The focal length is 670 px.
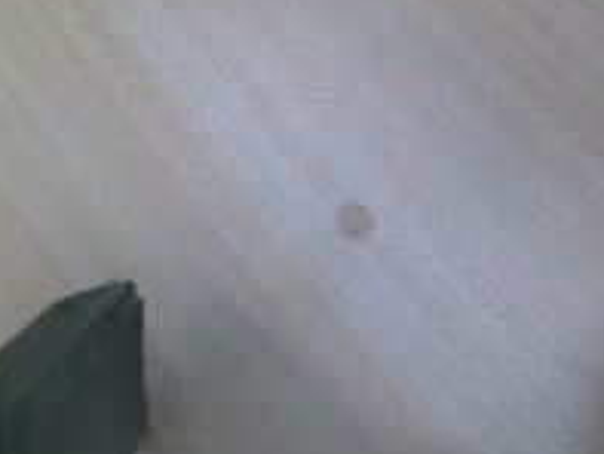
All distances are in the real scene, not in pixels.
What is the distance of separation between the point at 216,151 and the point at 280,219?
18 millimetres

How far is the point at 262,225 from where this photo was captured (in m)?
0.115

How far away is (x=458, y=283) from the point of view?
10.8cm

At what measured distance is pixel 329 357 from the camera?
106 millimetres

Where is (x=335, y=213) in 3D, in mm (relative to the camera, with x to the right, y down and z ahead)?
(6, -2, 114)

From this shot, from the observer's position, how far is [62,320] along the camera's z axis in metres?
0.081

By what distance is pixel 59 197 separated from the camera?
0.122 m

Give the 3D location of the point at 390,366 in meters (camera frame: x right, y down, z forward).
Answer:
(0.014, 0.022, 0.105)

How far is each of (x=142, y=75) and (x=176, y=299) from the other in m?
0.044

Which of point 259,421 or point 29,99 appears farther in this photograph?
point 29,99

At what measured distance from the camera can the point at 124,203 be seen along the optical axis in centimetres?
12.0

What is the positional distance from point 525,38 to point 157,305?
0.081 meters

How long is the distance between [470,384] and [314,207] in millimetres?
40

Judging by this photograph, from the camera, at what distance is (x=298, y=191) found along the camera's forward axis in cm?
11.7

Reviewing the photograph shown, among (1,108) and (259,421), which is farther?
(1,108)

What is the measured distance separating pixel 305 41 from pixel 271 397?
65 millimetres

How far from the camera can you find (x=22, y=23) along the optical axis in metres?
0.138

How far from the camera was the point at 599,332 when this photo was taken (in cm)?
10.2

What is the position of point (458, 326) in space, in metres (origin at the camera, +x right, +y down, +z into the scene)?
(0.025, 0.016, 0.105)

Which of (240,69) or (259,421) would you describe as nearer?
(259,421)

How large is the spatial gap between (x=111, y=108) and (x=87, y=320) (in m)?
0.057
